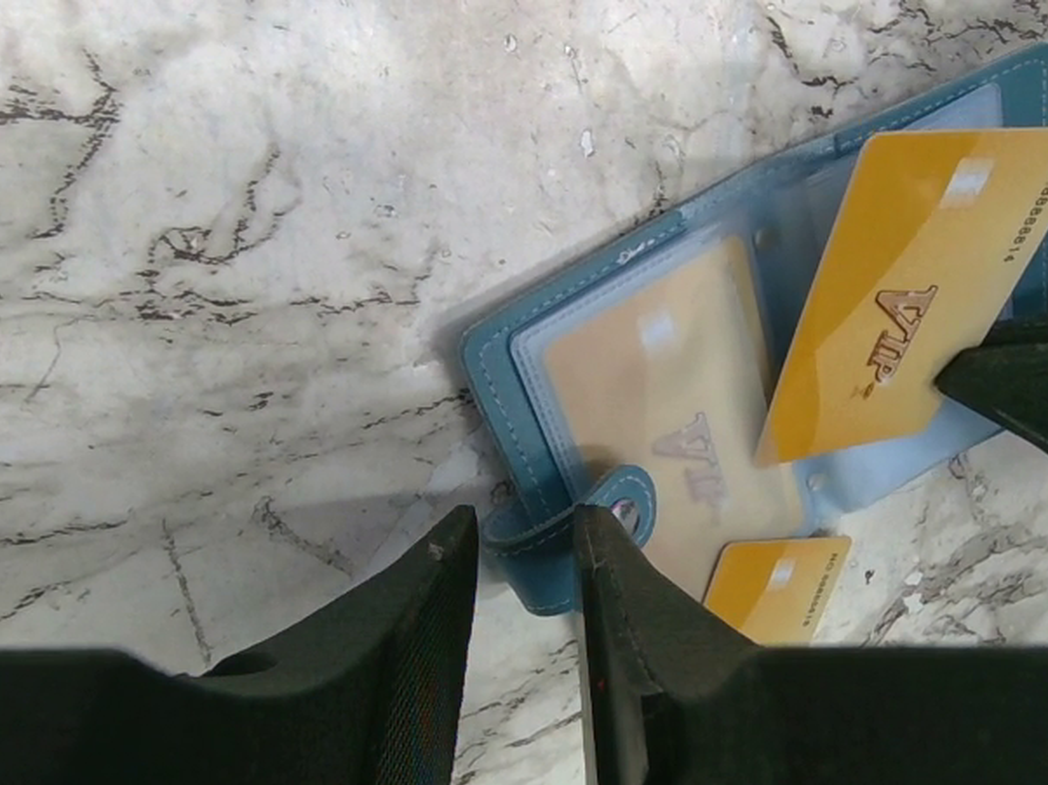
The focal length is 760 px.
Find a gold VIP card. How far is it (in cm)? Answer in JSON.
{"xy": [958, 192], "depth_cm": 14.6}
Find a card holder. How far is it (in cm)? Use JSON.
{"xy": [768, 209], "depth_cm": 16.5}
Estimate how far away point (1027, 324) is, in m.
0.177
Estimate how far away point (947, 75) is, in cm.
19.0
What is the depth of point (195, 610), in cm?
14.1
